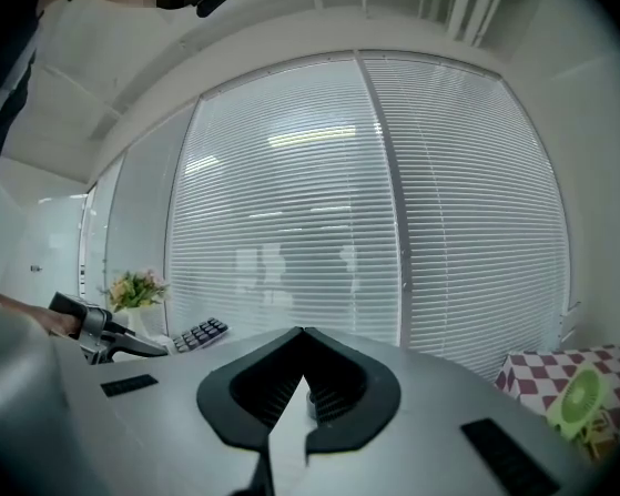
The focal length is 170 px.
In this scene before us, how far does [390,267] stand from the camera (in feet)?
1.636

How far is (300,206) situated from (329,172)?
164 millimetres

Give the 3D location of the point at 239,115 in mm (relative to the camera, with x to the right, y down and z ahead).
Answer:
(-361, -665, 677)

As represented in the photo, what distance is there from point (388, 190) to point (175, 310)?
1.042 m

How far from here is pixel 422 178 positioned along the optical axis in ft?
1.612

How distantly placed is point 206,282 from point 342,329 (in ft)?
1.833

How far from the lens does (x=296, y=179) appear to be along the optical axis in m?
0.585

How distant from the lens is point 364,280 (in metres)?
0.513

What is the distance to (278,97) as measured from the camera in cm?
64.1

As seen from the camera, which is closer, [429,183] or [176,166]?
[429,183]

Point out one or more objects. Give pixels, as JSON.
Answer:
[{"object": "calculator", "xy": [201, 335]}]

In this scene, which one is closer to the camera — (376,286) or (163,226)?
(376,286)

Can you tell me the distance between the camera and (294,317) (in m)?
0.548

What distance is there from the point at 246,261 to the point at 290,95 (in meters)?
0.785

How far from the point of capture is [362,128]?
1.797 feet

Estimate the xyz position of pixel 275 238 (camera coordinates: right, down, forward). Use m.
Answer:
(-0.121, -0.035, 0.584)

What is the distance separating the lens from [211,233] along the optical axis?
645 mm
